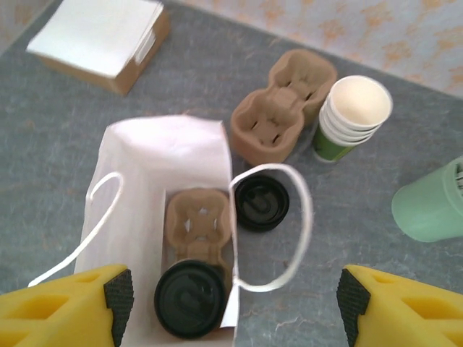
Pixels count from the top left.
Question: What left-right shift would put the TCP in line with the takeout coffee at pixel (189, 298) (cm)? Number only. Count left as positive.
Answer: 5.3

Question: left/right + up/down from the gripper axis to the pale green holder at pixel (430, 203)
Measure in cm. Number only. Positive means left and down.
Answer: -28.8, 15.0

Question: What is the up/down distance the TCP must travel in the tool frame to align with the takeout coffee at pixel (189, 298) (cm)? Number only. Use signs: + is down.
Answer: 21.0

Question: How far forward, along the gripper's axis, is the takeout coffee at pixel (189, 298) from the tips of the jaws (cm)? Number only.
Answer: 16.6

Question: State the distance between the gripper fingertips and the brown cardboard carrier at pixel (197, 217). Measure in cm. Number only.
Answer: 41.1

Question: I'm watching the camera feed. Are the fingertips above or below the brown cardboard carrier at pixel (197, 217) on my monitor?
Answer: below

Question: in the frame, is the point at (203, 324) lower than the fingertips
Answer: yes

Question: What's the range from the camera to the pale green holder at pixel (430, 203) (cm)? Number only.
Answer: 41.1

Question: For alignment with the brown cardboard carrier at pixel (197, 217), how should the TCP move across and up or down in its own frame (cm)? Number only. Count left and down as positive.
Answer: 6.6, 21.9

